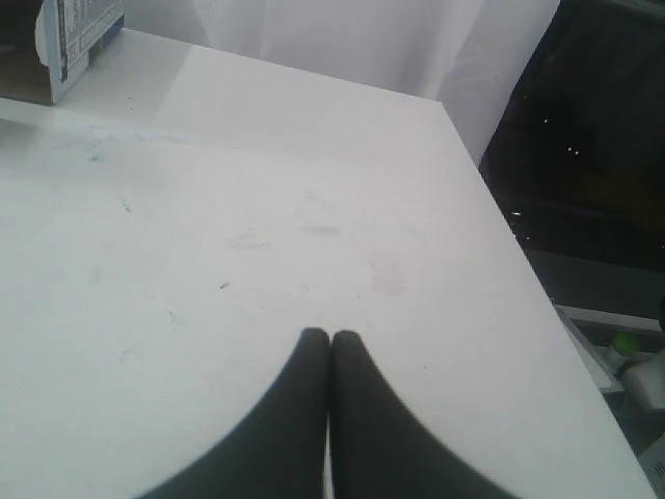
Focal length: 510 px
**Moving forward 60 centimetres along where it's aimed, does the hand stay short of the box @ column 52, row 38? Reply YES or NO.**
NO

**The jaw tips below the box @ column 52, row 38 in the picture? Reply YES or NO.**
YES

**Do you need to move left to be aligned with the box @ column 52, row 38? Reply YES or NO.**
YES

